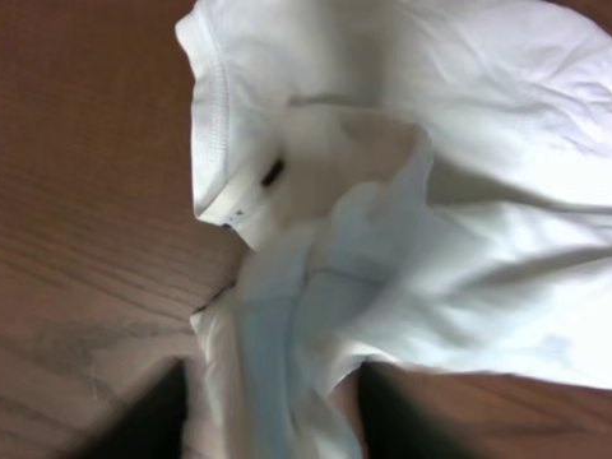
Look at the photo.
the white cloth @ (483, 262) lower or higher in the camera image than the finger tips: Higher.
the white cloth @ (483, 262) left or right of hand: Right.
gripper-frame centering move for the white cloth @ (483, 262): 12 cm right / 5 cm down.
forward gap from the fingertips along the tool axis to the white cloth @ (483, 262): 13 cm.
